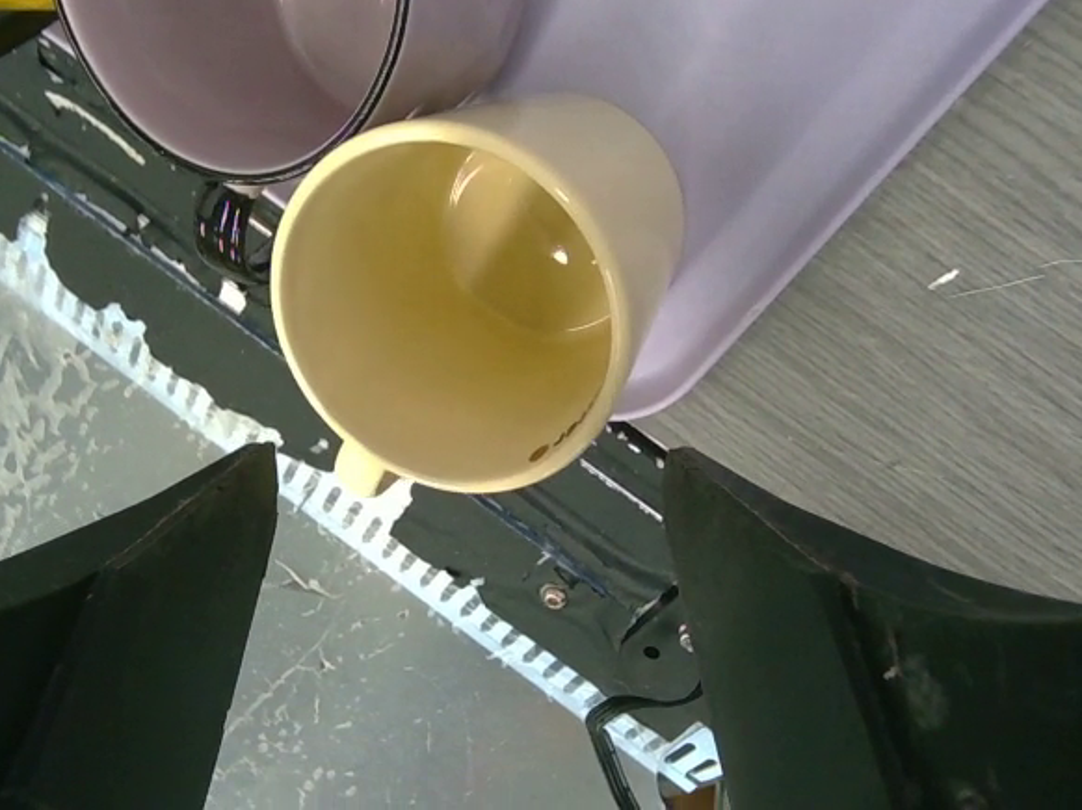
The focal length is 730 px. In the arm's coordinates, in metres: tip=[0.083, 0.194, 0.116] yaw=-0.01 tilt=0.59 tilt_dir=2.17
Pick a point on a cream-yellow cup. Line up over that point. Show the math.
Cream-yellow cup: pixel (476, 257)
Where the gripper would land: (581, 316)
Gap right in the image ≈ -0.035 m
Gap up in the image ≈ 0.017 m
Image right, in the arm's axes = (cos(yaw), sin(yaw)) = (cos(-0.01), sin(-0.01)) = (1.000, -0.010)
Image up, in the arm's axes = (-sin(yaw), cos(yaw)) = (0.010, 1.000)
Move = gap right × image right + gap up × image up = -0.035 × (1.000, -0.010) + 0.017 × (0.010, 1.000) = (-0.035, 0.017) m
Goal = tip + move = (0.083, 0.194) + (-0.035, 0.017) = (0.048, 0.211) m
Distance to move = √((-0.035)² + 0.017²) = 0.039 m
Lined up before the move (within 0.02 m)? 0.039 ≥ 0.02, so no
